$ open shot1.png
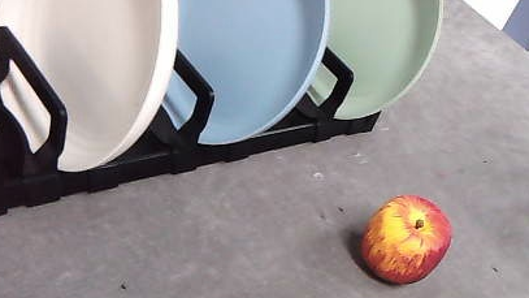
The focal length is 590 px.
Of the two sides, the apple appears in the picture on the right.
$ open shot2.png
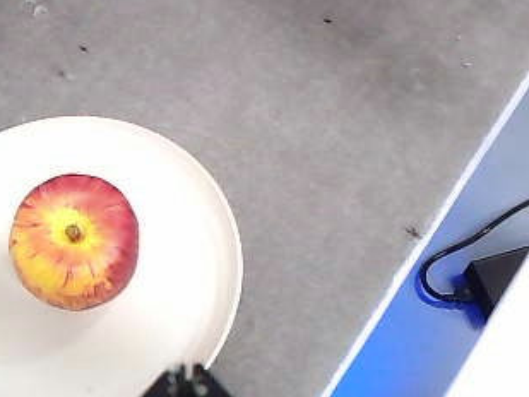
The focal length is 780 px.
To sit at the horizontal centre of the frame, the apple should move right.
